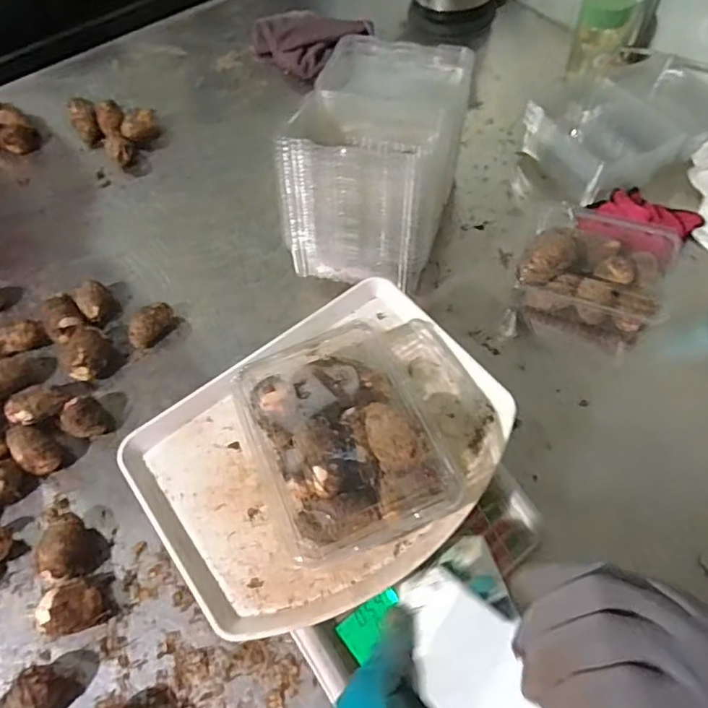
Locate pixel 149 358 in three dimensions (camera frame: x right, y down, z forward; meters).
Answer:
(-0.246, 0.006, 0.666)

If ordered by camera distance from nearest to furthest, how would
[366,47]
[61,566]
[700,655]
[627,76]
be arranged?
[700,655], [61,566], [366,47], [627,76]

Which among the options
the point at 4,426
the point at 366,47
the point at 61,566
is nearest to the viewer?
the point at 61,566

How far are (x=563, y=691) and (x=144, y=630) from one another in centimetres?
41.6

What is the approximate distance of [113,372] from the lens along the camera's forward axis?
0.650 m

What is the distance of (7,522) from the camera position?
0.569 meters

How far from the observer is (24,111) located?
87.3cm

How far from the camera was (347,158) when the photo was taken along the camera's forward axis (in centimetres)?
53.6

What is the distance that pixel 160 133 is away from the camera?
839 millimetres

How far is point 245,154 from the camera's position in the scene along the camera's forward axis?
814 millimetres

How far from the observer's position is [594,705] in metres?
0.223

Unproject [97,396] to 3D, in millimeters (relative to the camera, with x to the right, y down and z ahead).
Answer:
(-300, 49, 645)

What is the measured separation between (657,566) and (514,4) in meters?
0.889

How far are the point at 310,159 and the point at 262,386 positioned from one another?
0.253 m

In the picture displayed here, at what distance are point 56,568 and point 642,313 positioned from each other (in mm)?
639

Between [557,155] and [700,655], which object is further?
[557,155]

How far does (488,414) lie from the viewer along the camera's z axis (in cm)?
48.0

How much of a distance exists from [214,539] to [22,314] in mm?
454

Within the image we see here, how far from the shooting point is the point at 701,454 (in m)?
0.570

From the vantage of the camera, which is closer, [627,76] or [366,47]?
[366,47]

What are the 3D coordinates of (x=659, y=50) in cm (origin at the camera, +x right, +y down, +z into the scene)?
(44.1, -43.8, 79.8)

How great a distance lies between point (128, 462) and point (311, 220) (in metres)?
0.310

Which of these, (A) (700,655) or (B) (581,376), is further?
(B) (581,376)
